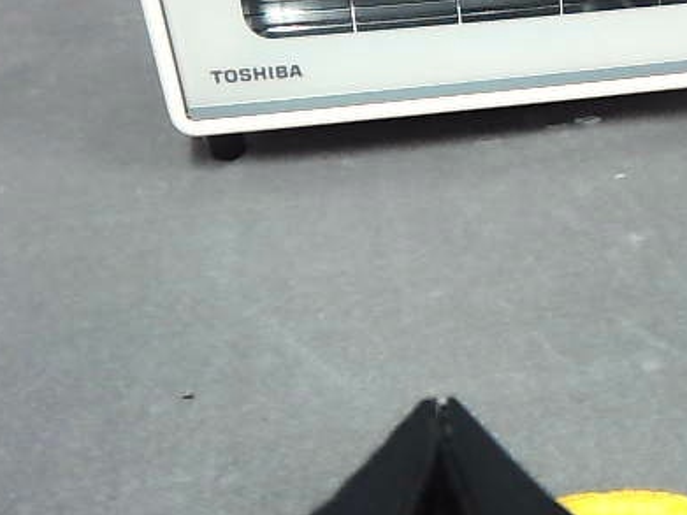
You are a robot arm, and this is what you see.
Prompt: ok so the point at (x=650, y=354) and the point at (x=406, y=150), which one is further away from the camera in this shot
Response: the point at (x=406, y=150)

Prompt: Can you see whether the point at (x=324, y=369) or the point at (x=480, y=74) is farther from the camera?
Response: The more distant is the point at (x=480, y=74).

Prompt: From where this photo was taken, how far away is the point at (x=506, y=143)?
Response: 42.3cm, roughly.

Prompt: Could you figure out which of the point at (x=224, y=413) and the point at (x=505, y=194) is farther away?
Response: The point at (x=505, y=194).

